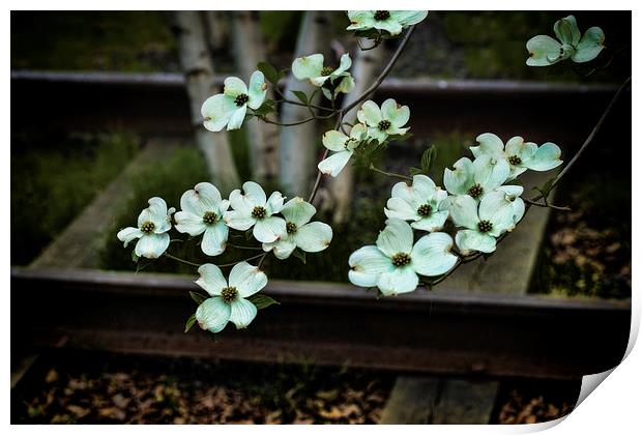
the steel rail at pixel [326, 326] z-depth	2.515 meters.
